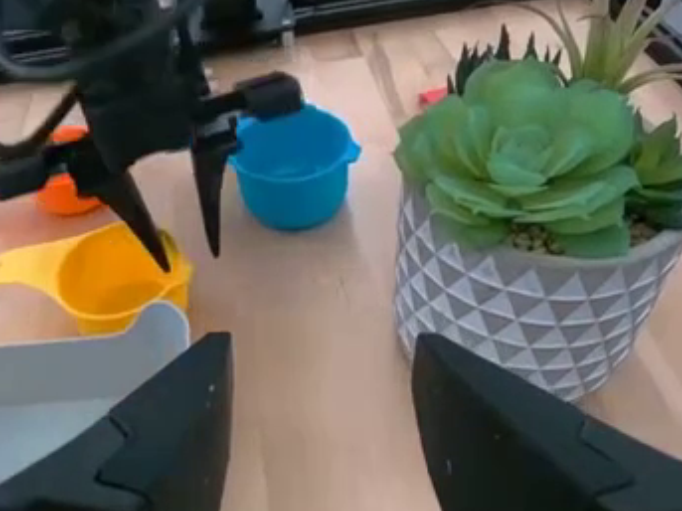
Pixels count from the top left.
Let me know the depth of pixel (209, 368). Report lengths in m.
0.085 m

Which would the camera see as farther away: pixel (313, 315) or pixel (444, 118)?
pixel (313, 315)

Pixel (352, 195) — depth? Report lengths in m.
0.493 m

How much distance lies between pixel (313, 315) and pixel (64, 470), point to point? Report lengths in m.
0.357 m

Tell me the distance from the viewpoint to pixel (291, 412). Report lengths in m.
0.366 m

